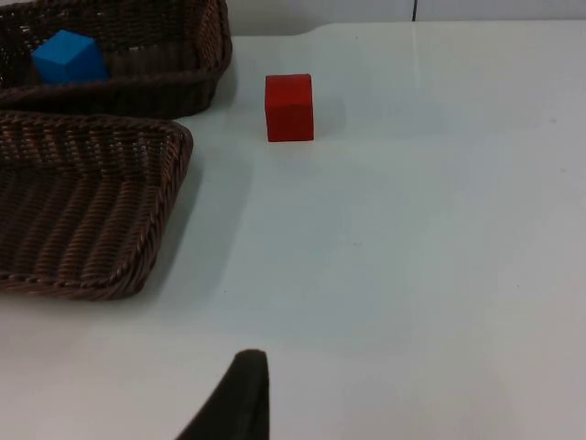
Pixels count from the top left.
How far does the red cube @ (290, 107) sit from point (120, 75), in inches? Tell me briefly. They're about 9.2 inches apart.
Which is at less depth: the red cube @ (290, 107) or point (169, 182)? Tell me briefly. Point (169, 182) is the nearer one.
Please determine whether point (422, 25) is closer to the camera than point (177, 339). No.
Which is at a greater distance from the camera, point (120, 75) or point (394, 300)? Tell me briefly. That would be point (120, 75).
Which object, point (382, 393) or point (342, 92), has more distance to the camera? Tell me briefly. The farther one is point (342, 92).
